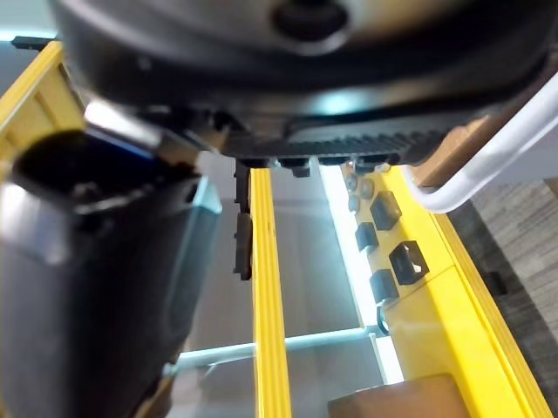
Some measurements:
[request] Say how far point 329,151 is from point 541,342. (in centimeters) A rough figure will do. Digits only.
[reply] 96
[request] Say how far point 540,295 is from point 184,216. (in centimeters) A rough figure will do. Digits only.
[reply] 95
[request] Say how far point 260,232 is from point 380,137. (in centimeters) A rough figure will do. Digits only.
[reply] 58
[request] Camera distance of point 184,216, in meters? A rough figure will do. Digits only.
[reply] 0.06
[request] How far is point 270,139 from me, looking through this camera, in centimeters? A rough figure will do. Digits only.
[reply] 7
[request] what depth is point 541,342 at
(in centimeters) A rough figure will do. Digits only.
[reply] 68
